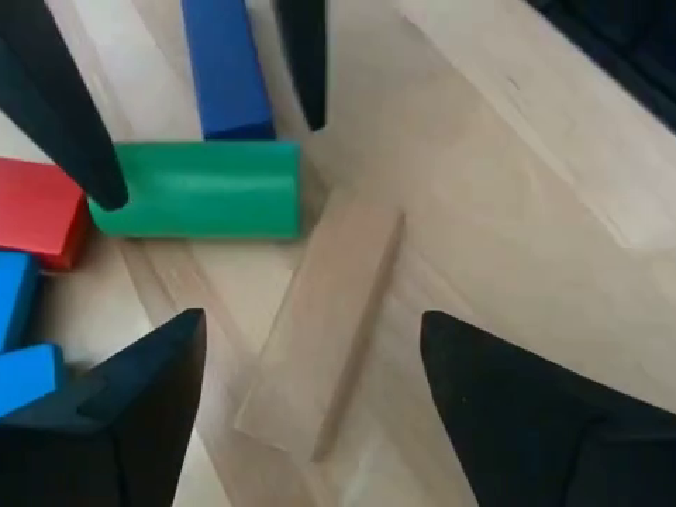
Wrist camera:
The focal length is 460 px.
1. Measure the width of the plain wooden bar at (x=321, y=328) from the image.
2.7 centimeters
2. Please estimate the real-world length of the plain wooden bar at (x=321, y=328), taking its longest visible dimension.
8.1 centimeters
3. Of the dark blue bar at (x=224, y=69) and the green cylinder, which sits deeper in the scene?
The dark blue bar
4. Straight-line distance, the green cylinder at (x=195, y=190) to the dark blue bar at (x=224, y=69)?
5.4 centimeters
